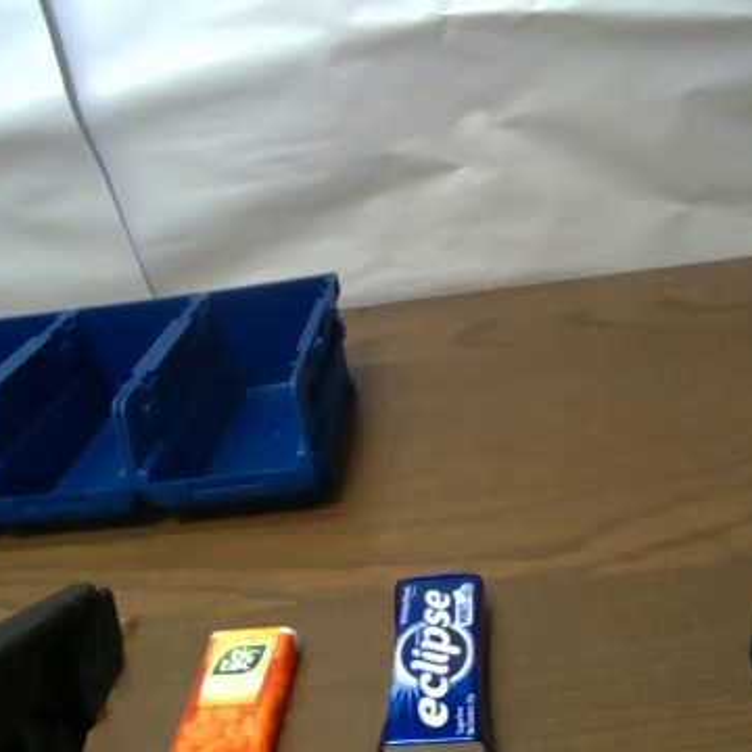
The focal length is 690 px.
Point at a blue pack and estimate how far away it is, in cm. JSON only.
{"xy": [439, 667], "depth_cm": 25.4}
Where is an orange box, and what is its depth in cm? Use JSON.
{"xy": [245, 679], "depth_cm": 27.3}
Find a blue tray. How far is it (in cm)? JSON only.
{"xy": [86, 414], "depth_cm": 47.8}
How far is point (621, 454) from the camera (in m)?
0.393
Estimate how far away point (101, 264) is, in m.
0.598
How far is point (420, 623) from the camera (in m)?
0.272
